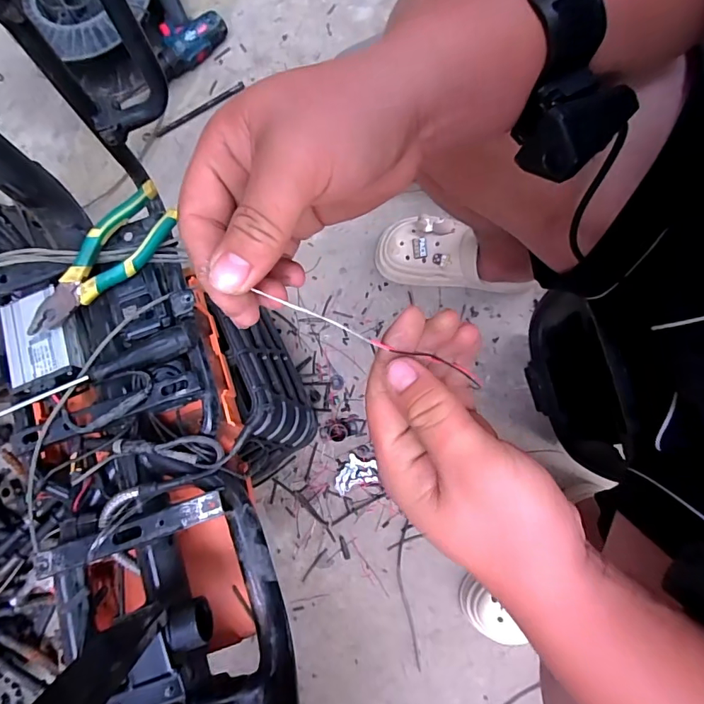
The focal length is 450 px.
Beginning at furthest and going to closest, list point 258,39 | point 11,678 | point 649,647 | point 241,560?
point 258,39
point 11,678
point 241,560
point 649,647

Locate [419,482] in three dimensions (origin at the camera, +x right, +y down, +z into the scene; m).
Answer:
(0.029, 0.057, 0.199)

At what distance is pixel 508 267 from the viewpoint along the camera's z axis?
2.224 feet

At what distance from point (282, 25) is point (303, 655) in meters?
1.11

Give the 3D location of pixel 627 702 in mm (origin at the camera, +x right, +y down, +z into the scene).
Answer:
(110, 140, 187)

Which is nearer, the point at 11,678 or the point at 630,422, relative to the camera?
the point at 630,422

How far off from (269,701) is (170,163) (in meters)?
0.83

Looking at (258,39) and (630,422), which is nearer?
(630,422)

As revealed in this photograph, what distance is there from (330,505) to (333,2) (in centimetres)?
95.5

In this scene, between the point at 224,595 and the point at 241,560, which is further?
the point at 224,595

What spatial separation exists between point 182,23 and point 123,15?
0.62 metres

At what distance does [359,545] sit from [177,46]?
93.3cm

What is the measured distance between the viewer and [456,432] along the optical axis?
0.620 feet

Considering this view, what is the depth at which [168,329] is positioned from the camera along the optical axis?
45.6 cm

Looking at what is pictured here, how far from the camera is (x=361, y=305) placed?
76.7cm

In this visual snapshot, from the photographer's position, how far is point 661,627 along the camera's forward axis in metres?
0.20

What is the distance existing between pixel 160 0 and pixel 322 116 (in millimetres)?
927

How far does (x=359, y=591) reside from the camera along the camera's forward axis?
2.265 feet

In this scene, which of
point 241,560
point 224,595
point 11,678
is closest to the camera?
point 241,560

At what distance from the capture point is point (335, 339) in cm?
76.3

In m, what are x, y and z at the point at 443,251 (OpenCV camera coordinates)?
(0.141, -0.157, 0.703)

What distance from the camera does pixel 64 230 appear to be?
48.5cm

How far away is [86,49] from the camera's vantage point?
74.4 centimetres
